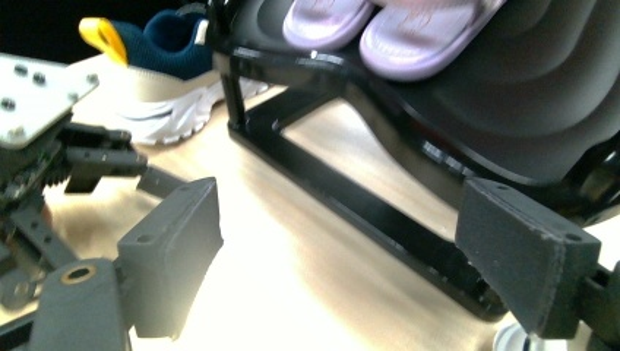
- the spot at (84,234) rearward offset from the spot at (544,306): 17.1 centimeters
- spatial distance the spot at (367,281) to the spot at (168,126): 22.2 centimeters
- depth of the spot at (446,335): 18.1 centimeters
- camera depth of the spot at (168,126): 29.5 centimeters
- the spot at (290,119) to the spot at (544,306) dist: 26.8 centimeters
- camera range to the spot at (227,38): 21.4 centimeters
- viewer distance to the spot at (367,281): 20.5 centimeters
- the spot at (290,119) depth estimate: 31.2 centimeters
